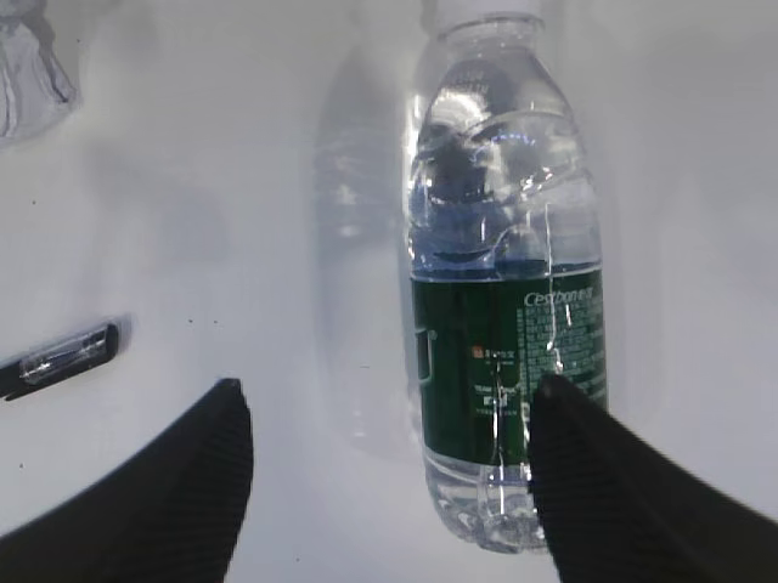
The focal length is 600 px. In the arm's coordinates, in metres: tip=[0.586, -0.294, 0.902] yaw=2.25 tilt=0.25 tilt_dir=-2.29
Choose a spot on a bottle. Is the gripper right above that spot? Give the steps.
Bottle: at (503, 230)
Where the gripper would land: (392, 284)
Offset right in the image ≈ 0.032 m
Offset up in the image ≈ 0.027 m
Image right, in the arm's axes = (cos(yaw), sin(yaw)) = (cos(2.25), sin(2.25)) = (-0.628, 0.778)
Image up, in the arm's axes = (-sin(yaw), cos(yaw)) = (-0.778, -0.628)
Move = offset right * image right + offset up * image up = 0.032 * (-0.628, 0.778) + 0.027 * (-0.778, -0.628) = (-0.041, 0.008) m
Target = tip + move = (0.586, -0.294) + (-0.041, 0.008) = (0.545, -0.286) m
Length of the move = sqrt((-0.041)^2 + 0.008^2) = 0.042 m
Lined up (within 0.02 m)? 0.042 >= 0.02, so no
